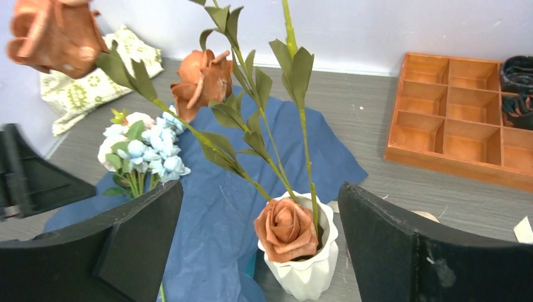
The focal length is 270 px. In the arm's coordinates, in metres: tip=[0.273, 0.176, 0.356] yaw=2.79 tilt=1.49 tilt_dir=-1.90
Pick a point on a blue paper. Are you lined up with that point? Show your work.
Blue paper: pixel (214, 248)
Going straight down, the gripper lands at: (279, 242)
Gap right in the picture ≈ -0.142 m
Gap up in the picture ≈ 0.068 m (measured in the arm's xy plane; from this camera angle, the point appears below the landing spot)
Picture right, in the arm's axes = (cos(yaw), sin(yaw)) = (cos(2.79), sin(2.79)) = (-0.939, 0.344)
Picture up, in the arm's axes = (-sin(yaw), cos(yaw)) = (-0.344, -0.939)
Move = gap right × picture right + gap up × picture up = -0.142 × (-0.939, 0.344) + 0.068 × (-0.344, -0.939) = (0.110, -0.113) m
New position = tip + move = (0.273, 0.176) + (0.110, -0.113) = (0.383, 0.063) m
Distance to move = √(0.110² + (-0.113)²) = 0.158 m
Lined up (within 0.02 m)? 0.158 ≥ 0.02, so no
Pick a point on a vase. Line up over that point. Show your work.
Vase: pixel (304, 279)
Going straight down, the gripper lands at: (279, 242)
Gap right in the picture ≈ 0.017 m
Gap up in the picture ≈ -0.021 m
Picture right, in the arm's axes = (cos(yaw), sin(yaw)) = (cos(2.79), sin(2.79)) = (-0.939, 0.344)
Picture up, in the arm's axes = (-sin(yaw), cos(yaw)) = (-0.344, -0.939)
Move = gap right × picture right + gap up × picture up = 0.017 × (-0.939, 0.344) + (-0.021) × (-0.344, -0.939) = (-0.009, 0.026) m
New position = tip + move = (0.273, 0.176) + (-0.009, 0.026) = (0.264, 0.202) m
Distance to move = √((-0.009)² + 0.026²) = 0.028 m
Lined up before moving (within 0.02 m)? 0.028 ≥ 0.02, so no
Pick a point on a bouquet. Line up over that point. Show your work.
Bouquet: pixel (139, 149)
Going straight down, the gripper lands at: (279, 242)
Gap right in the picture ≈ -0.283 m
Gap up in the picture ≈ 0.241 m
Picture right, in the arm's axes = (cos(yaw), sin(yaw)) = (cos(2.79), sin(2.79)) = (-0.939, 0.344)
Picture up, in the arm's axes = (-sin(yaw), cos(yaw)) = (-0.344, -0.939)
Move = gap right × picture right + gap up × picture up = -0.283 × (-0.939, 0.344) + 0.241 × (-0.344, -0.939) = (0.183, -0.324) m
New position = tip + move = (0.273, 0.176) + (0.183, -0.324) = (0.456, -0.148) m
Distance to move = √(0.183² + (-0.324)²) = 0.372 m
Lined up before moving (within 0.02 m)? 0.372 ≥ 0.02, so no
